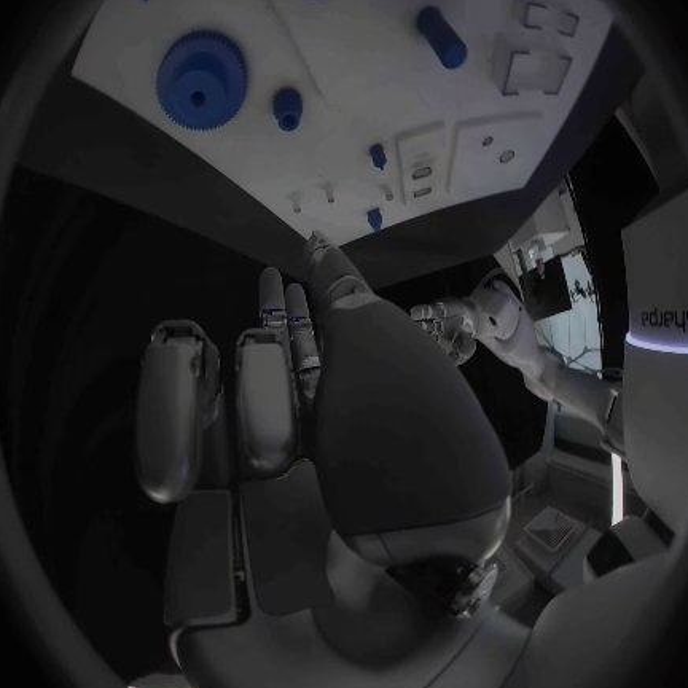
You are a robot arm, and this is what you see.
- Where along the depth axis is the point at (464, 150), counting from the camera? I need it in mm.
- 176 millimeters
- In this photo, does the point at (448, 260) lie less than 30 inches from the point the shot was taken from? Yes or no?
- yes
